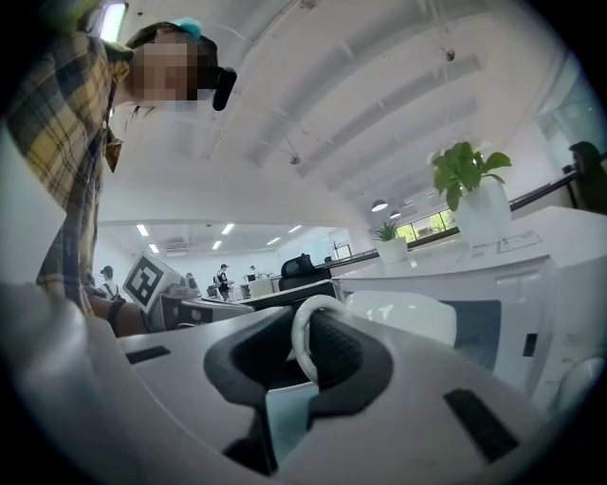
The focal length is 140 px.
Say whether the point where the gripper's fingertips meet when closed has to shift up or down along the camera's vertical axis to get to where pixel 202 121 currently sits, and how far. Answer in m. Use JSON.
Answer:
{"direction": "up", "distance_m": 1.862}

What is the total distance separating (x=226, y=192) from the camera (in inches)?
100.98

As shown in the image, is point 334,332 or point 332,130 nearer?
point 334,332

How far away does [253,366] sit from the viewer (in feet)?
0.203

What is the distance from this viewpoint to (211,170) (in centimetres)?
237.4

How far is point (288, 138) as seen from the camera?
2.632 meters

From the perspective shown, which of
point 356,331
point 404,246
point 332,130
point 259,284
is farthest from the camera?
point 332,130

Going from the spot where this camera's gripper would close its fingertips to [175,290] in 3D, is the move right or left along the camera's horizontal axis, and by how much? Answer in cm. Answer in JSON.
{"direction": "left", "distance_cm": 17.2}

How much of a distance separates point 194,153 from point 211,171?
0.468 meters

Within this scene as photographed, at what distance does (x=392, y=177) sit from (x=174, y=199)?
5.647m

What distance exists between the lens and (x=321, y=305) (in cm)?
10.1

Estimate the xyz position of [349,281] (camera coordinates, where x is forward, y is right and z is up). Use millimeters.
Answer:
(277, 92, -87)

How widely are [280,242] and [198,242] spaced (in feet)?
9.689

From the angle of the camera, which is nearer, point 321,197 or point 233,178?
point 233,178

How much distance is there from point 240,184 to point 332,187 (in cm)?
294.1

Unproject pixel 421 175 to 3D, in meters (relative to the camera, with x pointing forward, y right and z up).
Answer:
(3.777, 3.941, 2.138)

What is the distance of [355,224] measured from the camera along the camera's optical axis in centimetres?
539.9

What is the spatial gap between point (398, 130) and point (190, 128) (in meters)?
4.284

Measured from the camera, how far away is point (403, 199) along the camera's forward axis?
4864mm

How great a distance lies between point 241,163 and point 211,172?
757 millimetres

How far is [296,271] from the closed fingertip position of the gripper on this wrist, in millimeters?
1168

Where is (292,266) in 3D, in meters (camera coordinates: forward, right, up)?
(1.277, -0.108, -0.251)

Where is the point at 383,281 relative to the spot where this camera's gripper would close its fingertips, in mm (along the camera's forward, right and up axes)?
(81, 122, -9)

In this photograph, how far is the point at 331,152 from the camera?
3.195m

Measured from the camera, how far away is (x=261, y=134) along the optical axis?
7.734 ft

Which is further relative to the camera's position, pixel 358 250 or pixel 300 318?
pixel 358 250

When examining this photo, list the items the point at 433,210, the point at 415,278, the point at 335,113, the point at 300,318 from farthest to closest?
the point at 433,210 → the point at 335,113 → the point at 415,278 → the point at 300,318
